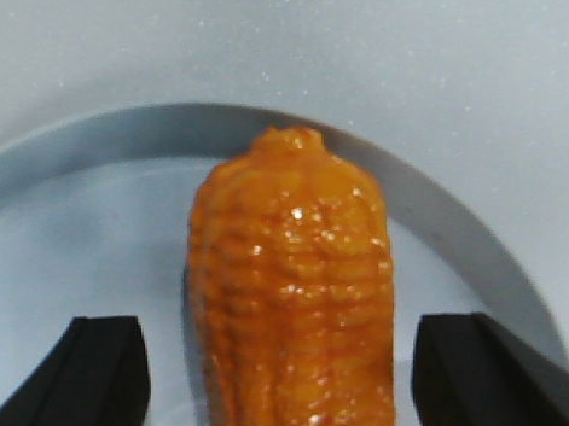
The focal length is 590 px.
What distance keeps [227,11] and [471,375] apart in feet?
0.351

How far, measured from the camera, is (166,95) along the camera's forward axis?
155 millimetres

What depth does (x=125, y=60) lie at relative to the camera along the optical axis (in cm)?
15.3

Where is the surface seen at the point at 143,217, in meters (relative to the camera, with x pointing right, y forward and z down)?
(-0.037, 0.155, 0.001)

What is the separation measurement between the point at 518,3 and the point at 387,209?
0.209ft

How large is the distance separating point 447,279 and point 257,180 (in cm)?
6.7

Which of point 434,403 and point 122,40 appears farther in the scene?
point 122,40

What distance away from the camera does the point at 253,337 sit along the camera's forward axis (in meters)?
0.118

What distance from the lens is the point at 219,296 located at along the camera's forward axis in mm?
121

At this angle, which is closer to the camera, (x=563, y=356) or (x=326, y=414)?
(x=326, y=414)

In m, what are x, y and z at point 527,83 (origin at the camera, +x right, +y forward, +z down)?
(0.064, 0.159, -0.034)

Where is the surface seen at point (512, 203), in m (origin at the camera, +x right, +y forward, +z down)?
(0.061, 0.161, -0.003)

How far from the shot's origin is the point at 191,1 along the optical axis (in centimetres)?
15.3

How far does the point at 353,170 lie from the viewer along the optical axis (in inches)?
5.23

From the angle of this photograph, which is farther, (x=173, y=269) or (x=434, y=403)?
(x=173, y=269)

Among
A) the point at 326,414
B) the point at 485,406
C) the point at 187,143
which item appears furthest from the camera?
the point at 187,143

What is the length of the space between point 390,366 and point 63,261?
0.283 ft

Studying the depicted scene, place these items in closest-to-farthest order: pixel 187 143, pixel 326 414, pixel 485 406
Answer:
pixel 485 406
pixel 326 414
pixel 187 143

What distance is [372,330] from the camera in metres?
0.122

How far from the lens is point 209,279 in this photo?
0.122m

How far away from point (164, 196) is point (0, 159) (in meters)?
0.040

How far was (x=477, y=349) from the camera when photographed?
0.102 metres

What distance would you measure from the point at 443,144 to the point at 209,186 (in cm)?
6.6
